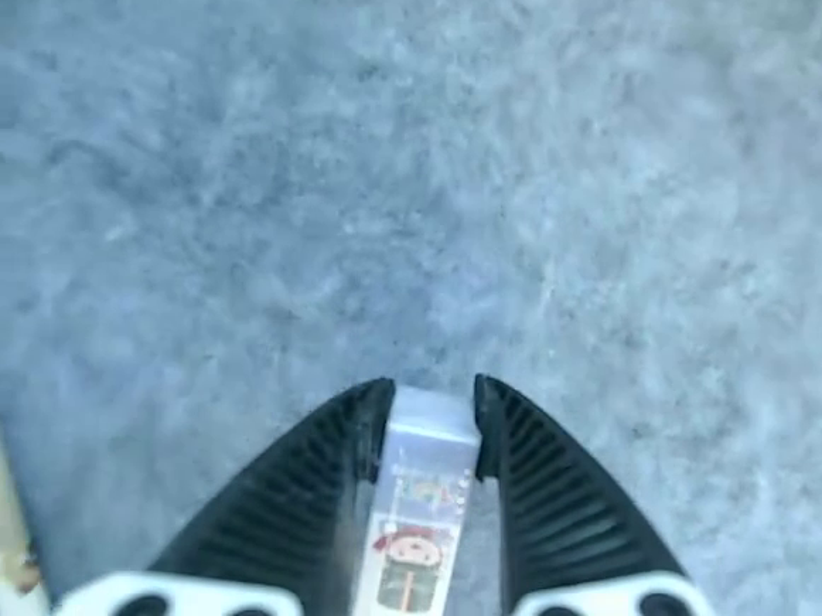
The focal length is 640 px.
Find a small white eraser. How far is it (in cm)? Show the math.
Position in the image: (416, 496)
Endpoints: (373, 499), (464, 517)
Apparent size = √((464 - 373)² + (517 - 499)²) = 93 px
Actual size ≈ 1.7 cm
Distance = focal length × actual size / apparent size = 640 × 1.7 / 93 = 11.7 cm
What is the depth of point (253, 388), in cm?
14.9
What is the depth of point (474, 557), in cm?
15.4
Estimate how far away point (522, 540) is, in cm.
8.7
